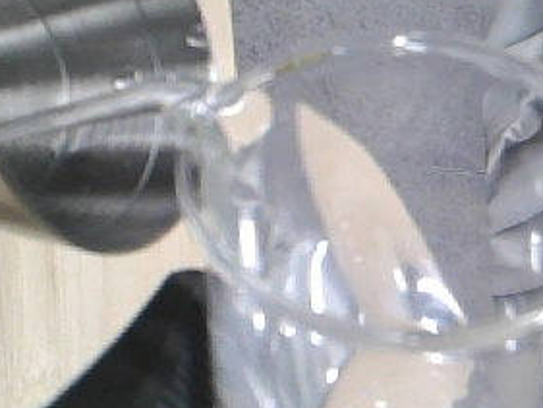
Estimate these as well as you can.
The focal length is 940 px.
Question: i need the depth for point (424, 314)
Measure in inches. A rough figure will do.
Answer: 6 in

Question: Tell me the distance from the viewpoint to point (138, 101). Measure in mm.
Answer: 133 mm

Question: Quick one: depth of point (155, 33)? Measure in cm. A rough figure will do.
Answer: 13 cm

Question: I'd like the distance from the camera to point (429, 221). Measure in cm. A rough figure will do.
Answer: 14 cm

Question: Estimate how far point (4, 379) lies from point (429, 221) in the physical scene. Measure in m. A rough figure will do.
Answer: 0.17 m

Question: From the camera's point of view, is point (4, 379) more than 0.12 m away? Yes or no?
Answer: yes

